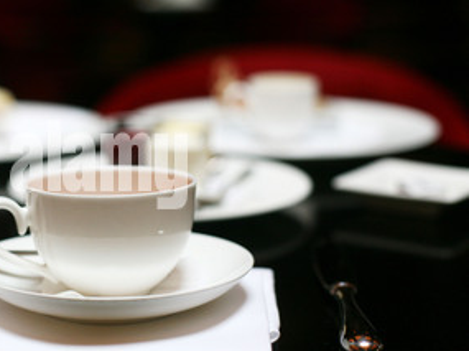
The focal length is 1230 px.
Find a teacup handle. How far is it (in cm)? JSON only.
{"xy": [20, 228], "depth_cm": 65.7}
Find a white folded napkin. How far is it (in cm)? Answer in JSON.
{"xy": [86, 343], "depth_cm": 60.6}
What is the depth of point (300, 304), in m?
0.680
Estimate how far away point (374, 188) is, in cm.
87.6
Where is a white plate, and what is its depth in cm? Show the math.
Position in the image: (325, 134)
Edges: (134, 121), (440, 131)
Span in pixels = sqrt((440 - 134)^2 + (131 - 121)^2) = 306 px
Physical span ≈ 28.9 cm
Depth = focal length * physical span / span in pixels = 1230 * 28.9 / 306 = 116.2 cm
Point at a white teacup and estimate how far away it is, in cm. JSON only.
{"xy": [101, 226], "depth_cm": 62.0}
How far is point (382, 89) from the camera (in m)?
1.471
